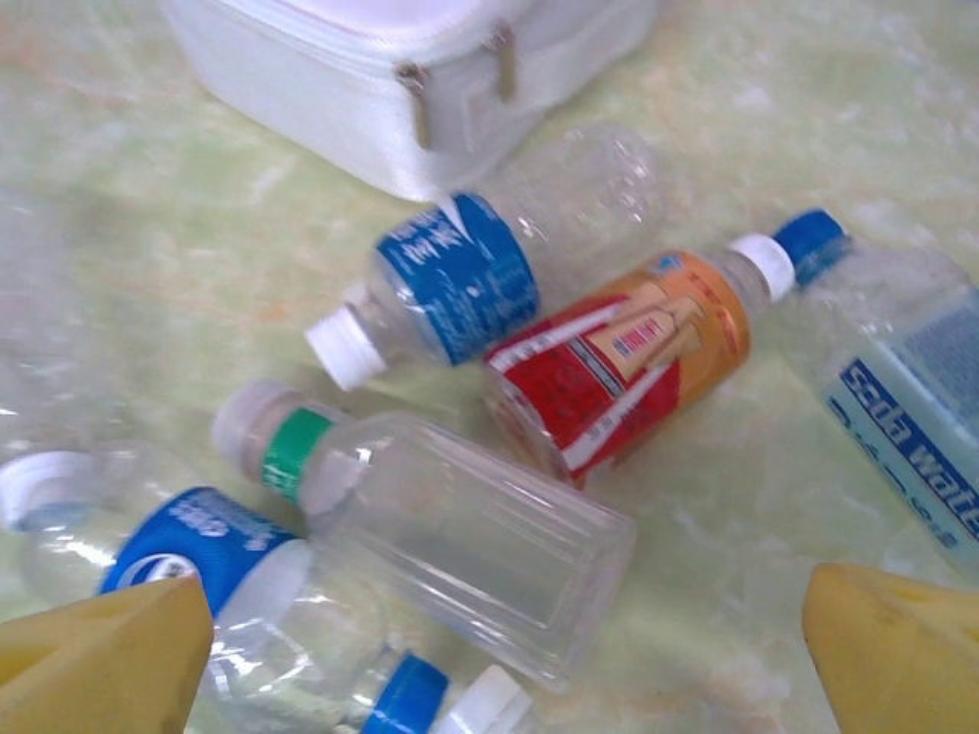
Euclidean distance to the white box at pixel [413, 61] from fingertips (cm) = 22
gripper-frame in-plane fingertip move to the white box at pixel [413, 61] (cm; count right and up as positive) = (-3, 8)
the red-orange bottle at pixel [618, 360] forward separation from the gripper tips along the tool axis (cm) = 12
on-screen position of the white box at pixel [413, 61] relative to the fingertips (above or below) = above
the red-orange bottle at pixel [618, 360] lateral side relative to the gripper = right
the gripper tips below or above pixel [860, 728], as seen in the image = above
